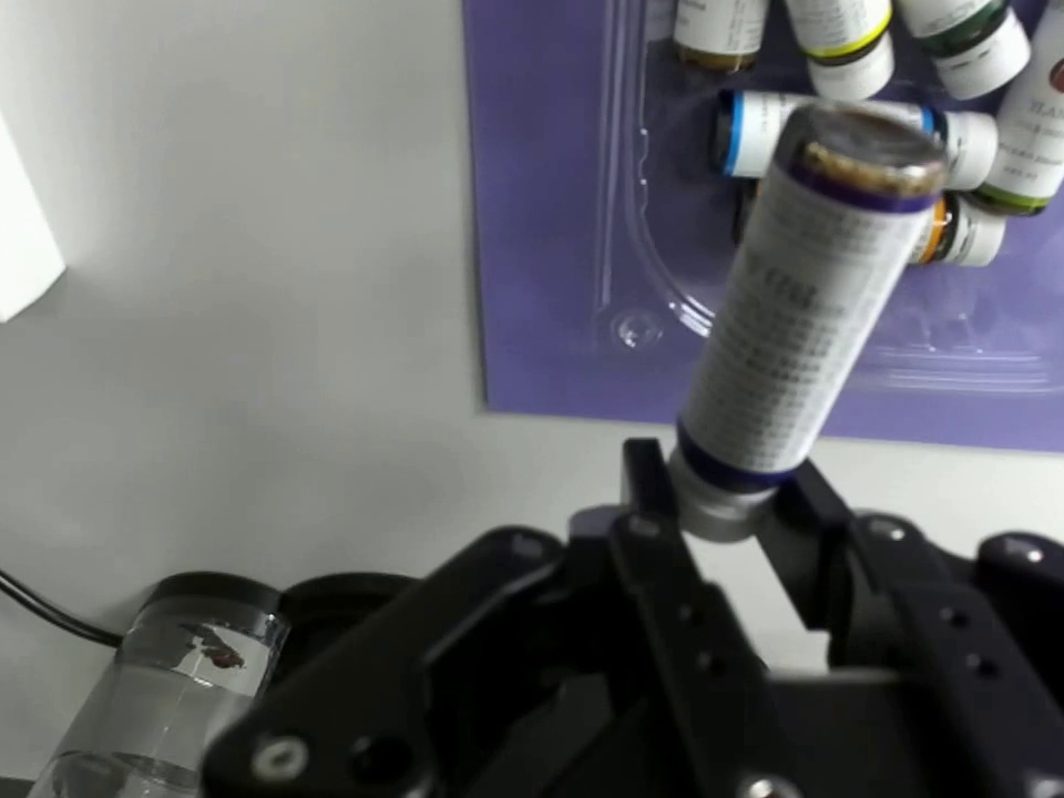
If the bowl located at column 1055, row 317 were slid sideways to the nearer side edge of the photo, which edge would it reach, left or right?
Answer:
Right.
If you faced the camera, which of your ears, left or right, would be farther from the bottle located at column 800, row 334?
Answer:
Right.
